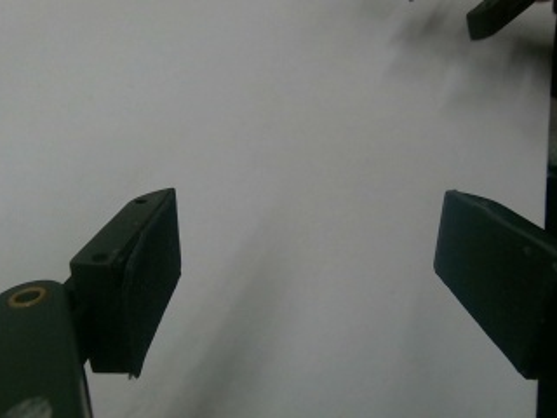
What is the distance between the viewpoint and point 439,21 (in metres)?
0.327

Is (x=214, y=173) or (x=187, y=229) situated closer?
(x=187, y=229)

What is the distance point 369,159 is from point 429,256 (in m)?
0.065

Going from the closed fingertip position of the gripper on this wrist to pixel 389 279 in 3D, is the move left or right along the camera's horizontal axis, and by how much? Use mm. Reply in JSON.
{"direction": "right", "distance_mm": 45}

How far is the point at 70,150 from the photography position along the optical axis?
0.189m

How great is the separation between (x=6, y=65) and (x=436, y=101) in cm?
27.3

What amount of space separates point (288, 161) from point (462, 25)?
0.776 feet

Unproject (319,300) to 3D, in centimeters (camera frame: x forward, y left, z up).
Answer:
(16.7, -1.8, -4.0)

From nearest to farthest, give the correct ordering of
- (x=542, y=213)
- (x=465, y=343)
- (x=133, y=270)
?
(x=133, y=270), (x=465, y=343), (x=542, y=213)

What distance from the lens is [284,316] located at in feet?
0.527

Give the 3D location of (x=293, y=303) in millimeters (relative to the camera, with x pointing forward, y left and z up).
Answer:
(164, -6, -41)

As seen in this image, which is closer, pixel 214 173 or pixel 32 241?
pixel 32 241

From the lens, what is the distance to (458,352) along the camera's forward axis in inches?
6.51

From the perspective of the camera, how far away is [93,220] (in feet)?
0.558

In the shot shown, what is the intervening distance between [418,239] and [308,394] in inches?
3.77

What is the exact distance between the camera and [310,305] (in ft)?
0.542

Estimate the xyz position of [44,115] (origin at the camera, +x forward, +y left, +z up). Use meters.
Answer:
(0.200, 0.126, 0.050)

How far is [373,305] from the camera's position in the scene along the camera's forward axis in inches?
6.71

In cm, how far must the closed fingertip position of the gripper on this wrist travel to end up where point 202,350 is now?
7.4

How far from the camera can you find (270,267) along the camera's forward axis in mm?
172

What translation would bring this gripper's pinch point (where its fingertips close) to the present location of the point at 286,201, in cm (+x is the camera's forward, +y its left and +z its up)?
(8.3, 0.3, 0.6)

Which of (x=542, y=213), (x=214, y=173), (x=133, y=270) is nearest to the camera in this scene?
(x=133, y=270)

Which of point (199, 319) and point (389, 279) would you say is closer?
point (199, 319)

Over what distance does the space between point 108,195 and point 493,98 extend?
26.8 centimetres

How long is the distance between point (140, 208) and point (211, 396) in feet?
0.285

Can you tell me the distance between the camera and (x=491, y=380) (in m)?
0.161

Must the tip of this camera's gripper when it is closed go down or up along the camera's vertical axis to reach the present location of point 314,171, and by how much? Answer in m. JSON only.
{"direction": "up", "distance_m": 0.023}
